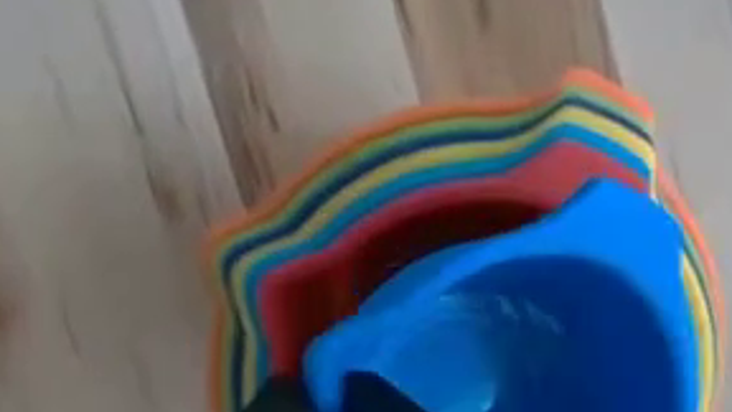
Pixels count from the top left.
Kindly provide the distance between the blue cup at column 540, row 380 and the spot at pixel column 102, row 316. 0.101 metres
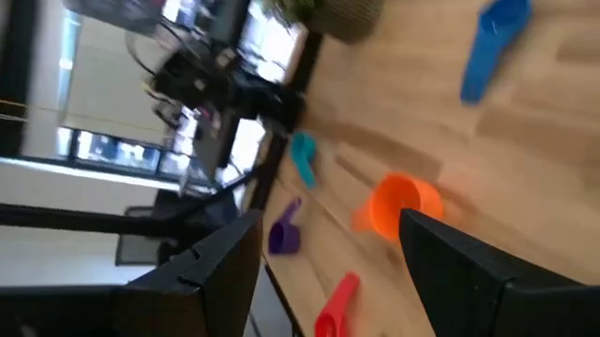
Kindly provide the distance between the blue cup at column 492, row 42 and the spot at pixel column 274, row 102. 0.494 metres
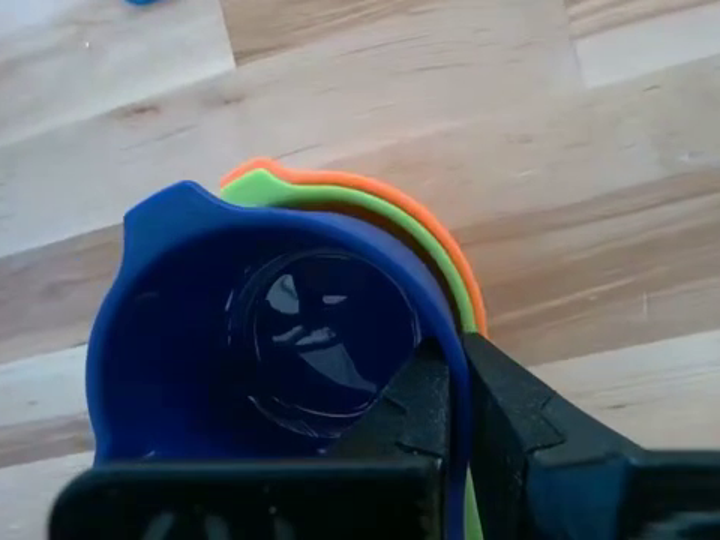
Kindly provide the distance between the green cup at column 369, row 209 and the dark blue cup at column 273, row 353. 0.049 metres
